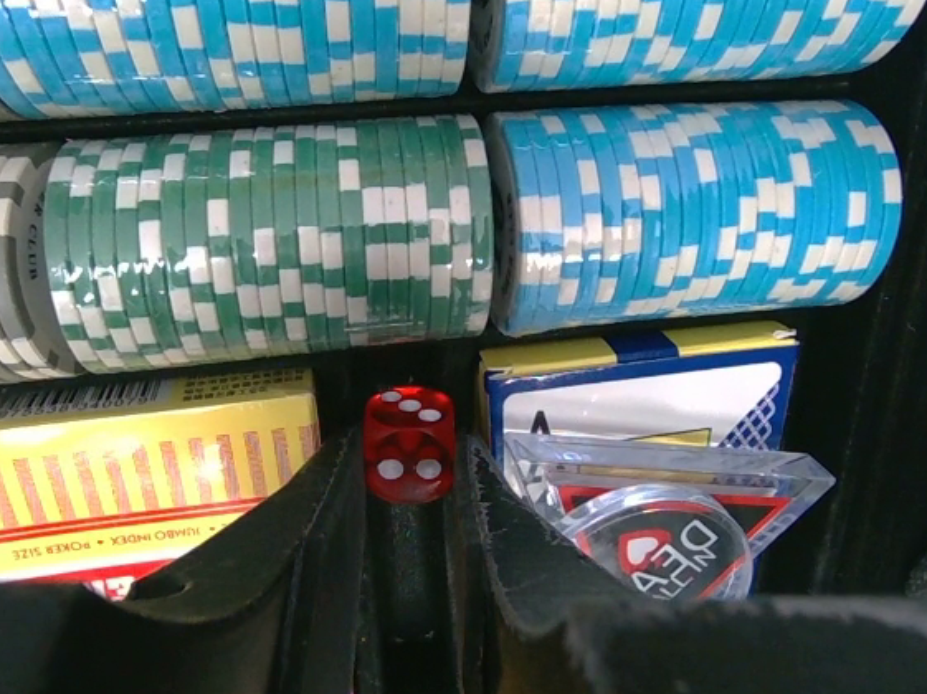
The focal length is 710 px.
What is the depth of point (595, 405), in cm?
14.1
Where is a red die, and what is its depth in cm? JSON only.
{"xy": [408, 422], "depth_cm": 13.3}
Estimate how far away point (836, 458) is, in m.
0.150
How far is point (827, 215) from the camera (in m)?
0.118
